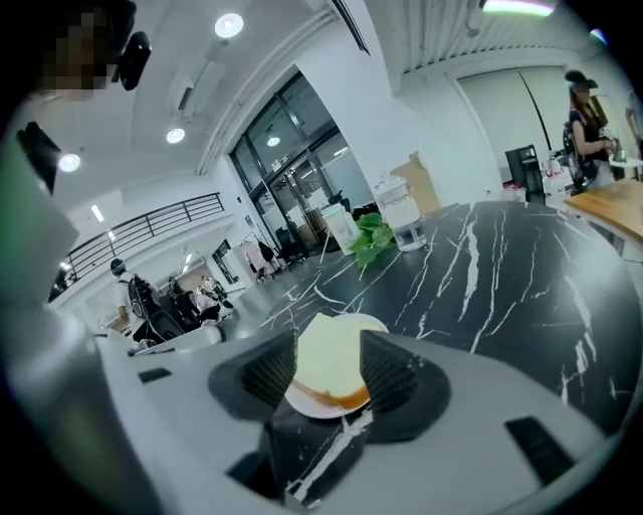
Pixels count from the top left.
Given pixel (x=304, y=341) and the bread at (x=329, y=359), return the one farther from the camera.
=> pixel (x=304, y=341)
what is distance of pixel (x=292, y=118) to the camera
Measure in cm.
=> 288.7 centimeters
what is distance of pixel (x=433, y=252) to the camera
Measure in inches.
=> 11.3 inches
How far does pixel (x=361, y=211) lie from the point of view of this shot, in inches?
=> 113.2 inches
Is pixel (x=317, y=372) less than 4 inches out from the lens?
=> no
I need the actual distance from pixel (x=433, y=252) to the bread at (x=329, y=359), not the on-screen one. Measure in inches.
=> 11.4 inches
